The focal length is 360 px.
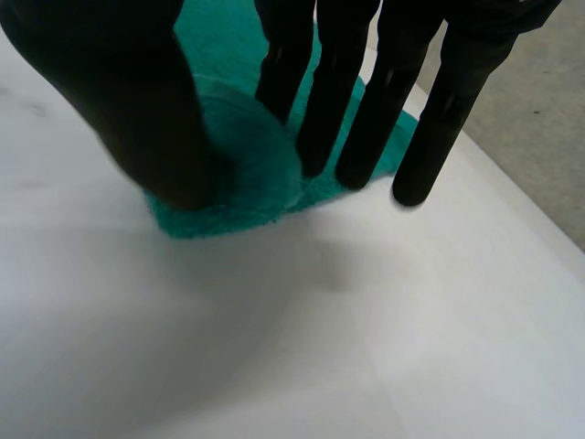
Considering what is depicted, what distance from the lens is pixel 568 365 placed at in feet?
0.793

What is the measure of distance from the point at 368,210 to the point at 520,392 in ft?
0.427

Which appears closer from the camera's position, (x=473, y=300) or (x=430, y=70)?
(x=473, y=300)

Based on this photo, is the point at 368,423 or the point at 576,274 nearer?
the point at 368,423

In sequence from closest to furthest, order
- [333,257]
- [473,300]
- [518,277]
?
1. [333,257]
2. [473,300]
3. [518,277]

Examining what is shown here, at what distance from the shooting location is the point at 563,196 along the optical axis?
55.9 cm

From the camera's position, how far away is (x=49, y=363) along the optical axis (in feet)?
0.370

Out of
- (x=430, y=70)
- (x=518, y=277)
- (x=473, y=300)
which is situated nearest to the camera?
(x=473, y=300)

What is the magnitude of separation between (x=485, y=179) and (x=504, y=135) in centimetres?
20.7

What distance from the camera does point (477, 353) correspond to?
0.196 meters

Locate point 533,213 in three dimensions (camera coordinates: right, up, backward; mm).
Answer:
(356, 5, -521)

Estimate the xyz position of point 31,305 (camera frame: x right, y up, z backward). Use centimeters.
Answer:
(-8.8, -3.0, -12.2)

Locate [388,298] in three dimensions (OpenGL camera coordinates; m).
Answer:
(0.052, -0.043, -0.190)

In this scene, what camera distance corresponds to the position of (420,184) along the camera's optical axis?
12.4 cm

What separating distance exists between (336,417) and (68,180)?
0.152m

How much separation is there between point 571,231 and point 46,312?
0.667 meters

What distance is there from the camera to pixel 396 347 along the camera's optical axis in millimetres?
170

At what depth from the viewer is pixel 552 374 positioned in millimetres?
222

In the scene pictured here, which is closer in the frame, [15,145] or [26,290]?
[26,290]

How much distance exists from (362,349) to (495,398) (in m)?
0.079

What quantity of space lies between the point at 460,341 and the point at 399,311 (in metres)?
0.041

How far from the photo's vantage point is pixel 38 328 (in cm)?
11.8

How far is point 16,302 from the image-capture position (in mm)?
122
